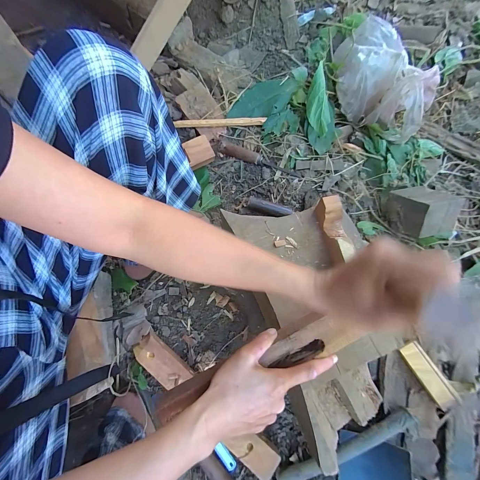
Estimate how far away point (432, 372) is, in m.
0.443
